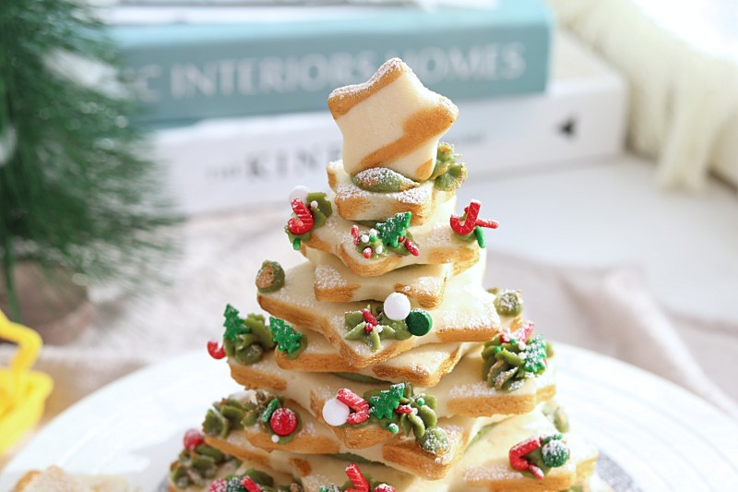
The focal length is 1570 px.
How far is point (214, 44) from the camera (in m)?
0.934
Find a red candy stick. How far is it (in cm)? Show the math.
Position in the image: (470, 220)
Edges: (451, 224), (498, 223)
Size in pixels = √((498 − 451)² + (224 − 223)²) = 47 px
Real size ≈ 1.5 cm
Depth = focal length × real size ÷ size in pixels = 1570 × 1.5 ÷ 47 = 50.1 cm
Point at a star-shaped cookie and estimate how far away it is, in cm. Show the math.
Position in the image: (391, 122)
Edges: (328, 106), (444, 133)
Size in pixels = √((444 − 328)² + (133 − 106)²) = 119 px
Real size ≈ 3.8 cm
Depth = focal length × real size ÷ size in pixels = 1570 × 3.8 ÷ 119 = 50.1 cm
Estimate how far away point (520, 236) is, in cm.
96.1
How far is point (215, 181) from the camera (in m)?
0.967
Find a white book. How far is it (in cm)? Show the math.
Position in the image: (475, 133)
Edges: (169, 174), (623, 107)
Size in pixels = √((623 − 169)² + (174 − 107)²) = 459 px
Real size ≈ 29.4 cm
Depth = focal length × real size ÷ size in pixels = 1570 × 29.4 ÷ 459 = 100.6 cm
